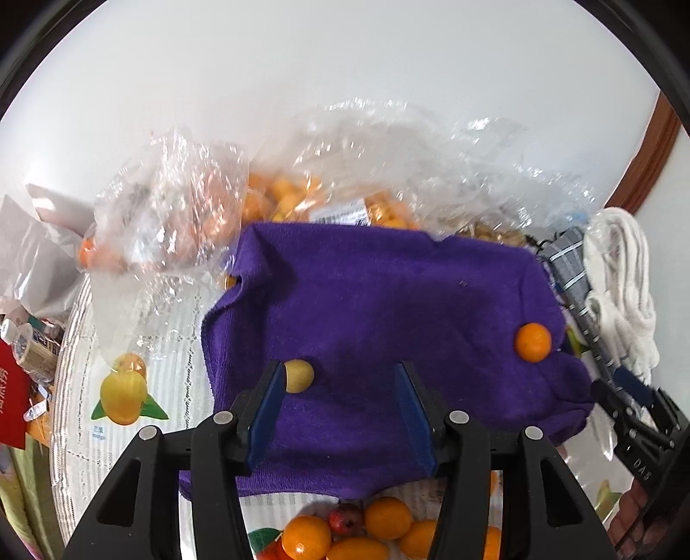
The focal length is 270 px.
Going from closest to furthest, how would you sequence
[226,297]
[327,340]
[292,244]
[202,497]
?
[202,497], [226,297], [327,340], [292,244]

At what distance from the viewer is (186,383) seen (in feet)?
0.58

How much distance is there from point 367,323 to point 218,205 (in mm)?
169

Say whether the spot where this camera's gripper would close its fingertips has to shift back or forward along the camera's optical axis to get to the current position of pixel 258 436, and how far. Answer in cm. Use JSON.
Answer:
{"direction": "back", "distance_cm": 5.7}

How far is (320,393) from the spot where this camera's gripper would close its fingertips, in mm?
65

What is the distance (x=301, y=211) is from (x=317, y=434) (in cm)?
19.1

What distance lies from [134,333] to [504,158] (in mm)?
421

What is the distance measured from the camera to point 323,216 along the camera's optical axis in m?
0.25

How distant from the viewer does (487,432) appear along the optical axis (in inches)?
2.59

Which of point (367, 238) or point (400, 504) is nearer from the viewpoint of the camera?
point (400, 504)

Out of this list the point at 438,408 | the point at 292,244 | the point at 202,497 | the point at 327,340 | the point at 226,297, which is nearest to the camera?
the point at 202,497

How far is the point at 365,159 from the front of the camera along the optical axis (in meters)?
0.24

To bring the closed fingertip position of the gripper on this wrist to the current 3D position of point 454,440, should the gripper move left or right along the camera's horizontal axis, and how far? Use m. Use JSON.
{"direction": "right", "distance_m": 0.035}

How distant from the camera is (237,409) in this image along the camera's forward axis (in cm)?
8.2

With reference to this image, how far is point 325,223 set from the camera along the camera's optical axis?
23.5cm

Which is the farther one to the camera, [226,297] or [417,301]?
[417,301]

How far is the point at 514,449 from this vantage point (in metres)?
0.06

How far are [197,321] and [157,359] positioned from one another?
51mm

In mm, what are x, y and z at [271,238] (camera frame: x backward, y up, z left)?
(-227, 54, 62)

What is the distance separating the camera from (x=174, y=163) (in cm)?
18.5

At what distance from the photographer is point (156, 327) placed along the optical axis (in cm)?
19.4

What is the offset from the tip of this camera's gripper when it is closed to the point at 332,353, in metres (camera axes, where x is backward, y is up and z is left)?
(-0.073, -0.008, 0.006)

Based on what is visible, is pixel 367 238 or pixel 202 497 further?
pixel 367 238

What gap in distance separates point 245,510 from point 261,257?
0.624ft

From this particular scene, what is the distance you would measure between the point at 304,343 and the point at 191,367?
0.10 meters

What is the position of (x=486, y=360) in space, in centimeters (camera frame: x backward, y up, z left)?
(-21.5, -5.7, -13.4)

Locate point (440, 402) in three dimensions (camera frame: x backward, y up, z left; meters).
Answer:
(-0.084, -0.037, -0.035)
